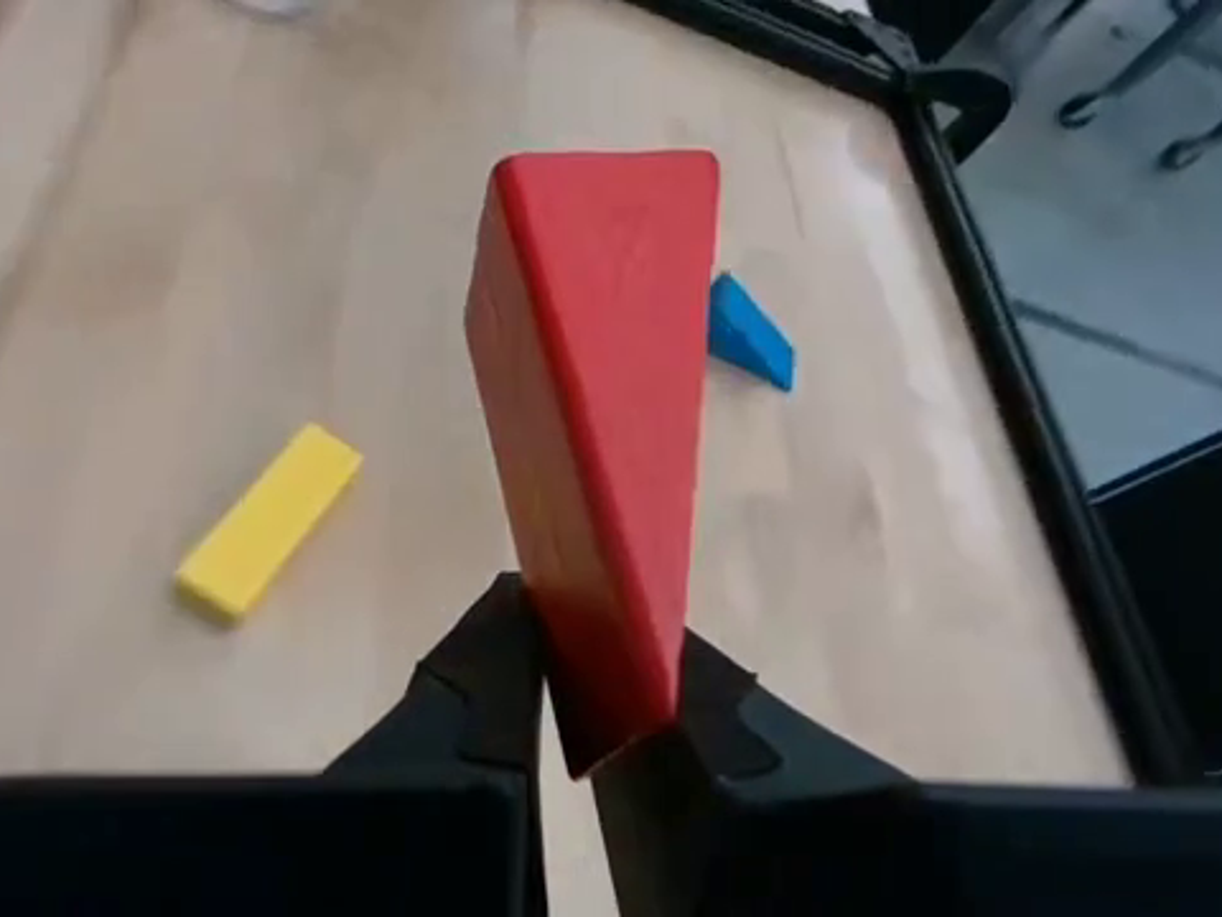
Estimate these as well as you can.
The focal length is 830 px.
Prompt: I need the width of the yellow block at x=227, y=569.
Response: ~2.3 cm

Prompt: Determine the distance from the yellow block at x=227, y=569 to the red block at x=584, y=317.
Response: ~20.1 cm

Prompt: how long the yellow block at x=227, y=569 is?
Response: ~7.2 cm

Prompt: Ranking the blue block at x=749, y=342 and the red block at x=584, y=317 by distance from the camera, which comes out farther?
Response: the blue block

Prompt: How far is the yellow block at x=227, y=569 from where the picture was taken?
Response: ~25.5 cm

